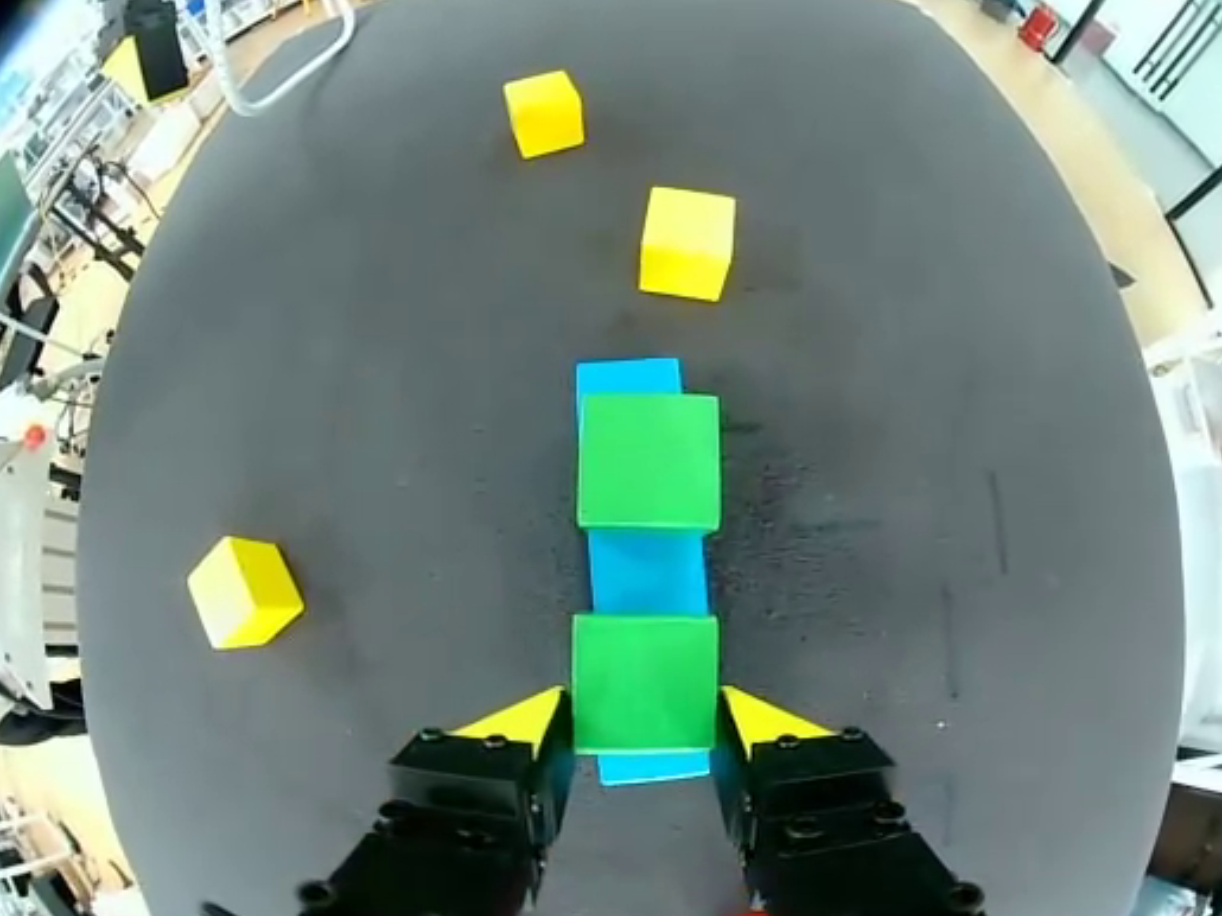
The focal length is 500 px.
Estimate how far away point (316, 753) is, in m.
0.143
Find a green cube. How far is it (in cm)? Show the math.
Position in the image: (641, 670)
Opposite edges: (573, 683), (715, 683)
Apparent size = 715 - 573 = 142 px
Real size ≈ 2.9 cm
Depth = focal length · real size / apparent size = 500 · 2.9 / 142 = 10.2 cm
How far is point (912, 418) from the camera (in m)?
0.175
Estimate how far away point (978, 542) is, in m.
0.169
